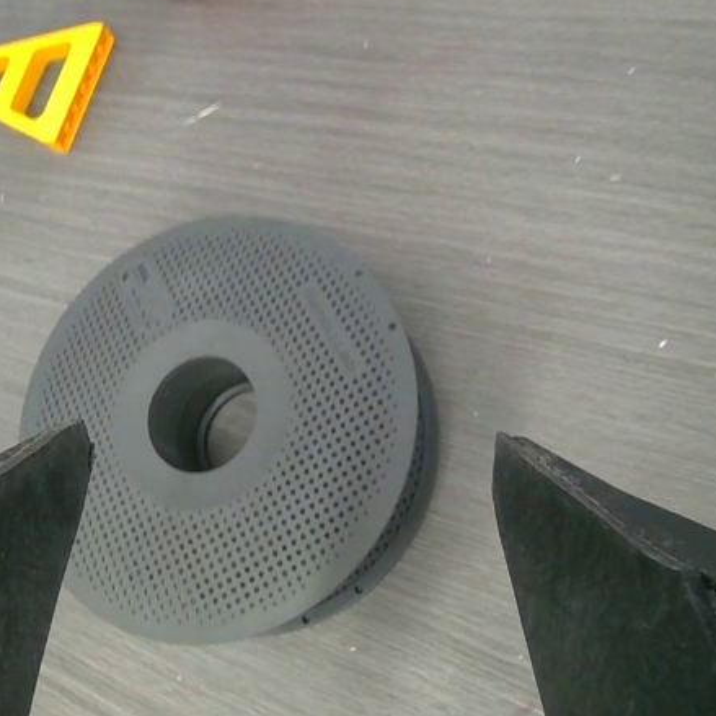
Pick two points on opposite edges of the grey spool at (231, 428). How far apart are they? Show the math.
Actual span ≈ 19.7 cm
Edges: (174, 229), (289, 629)
Span in pixels = √((289 − 174)² + (629 − 229)²) = 416 px
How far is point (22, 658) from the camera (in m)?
0.118
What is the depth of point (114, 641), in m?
0.376
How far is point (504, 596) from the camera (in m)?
0.320
